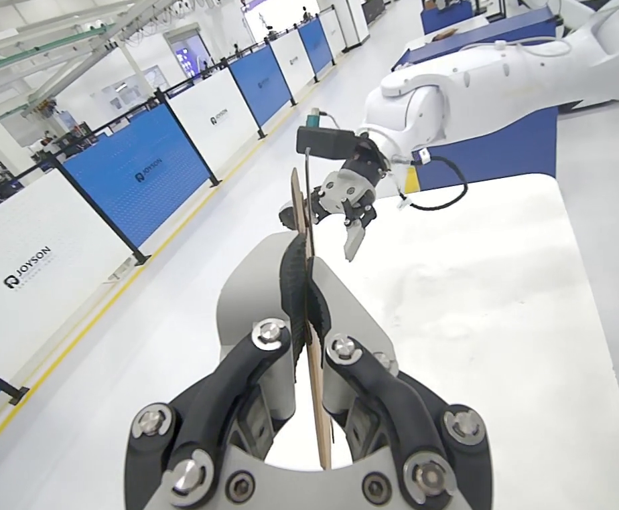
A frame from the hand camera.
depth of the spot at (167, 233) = 3.3 meters.
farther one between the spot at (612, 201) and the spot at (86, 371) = The spot at (86, 371).
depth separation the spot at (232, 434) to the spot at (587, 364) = 0.3 meters.
